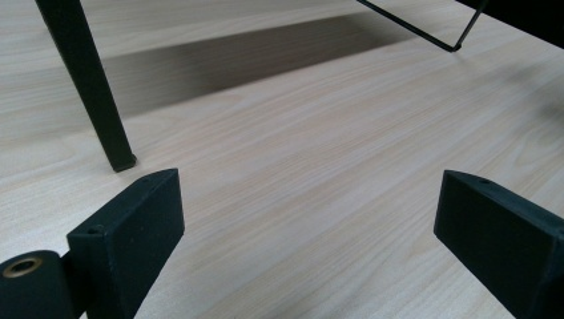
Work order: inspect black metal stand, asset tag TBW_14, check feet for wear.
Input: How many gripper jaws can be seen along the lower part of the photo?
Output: There are two gripper jaws.
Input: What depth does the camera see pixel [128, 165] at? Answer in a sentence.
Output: Seen from the camera, pixel [128, 165] lies at a depth of 25.3 centimeters.
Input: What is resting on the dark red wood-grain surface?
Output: The wood-grain surface is actually a pale beige, not dark red, and a black metal frame stands on it.
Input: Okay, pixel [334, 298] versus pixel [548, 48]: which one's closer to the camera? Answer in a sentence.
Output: Between pixel [334, 298] and pixel [548, 48], the one more in the foreground is pixel [334, 298].
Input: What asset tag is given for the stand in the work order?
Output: The asset tag given is TBW_14.
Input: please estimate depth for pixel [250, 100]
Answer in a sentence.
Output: The camera depth at pixel [250, 100] is 34.2 centimeters.
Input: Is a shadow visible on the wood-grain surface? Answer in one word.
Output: Yes
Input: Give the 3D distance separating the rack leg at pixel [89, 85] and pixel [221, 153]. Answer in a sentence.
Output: Taking depth into account, the rack leg at pixel [89, 85] and pixel [221, 153] are 12.3 centimeters apart.
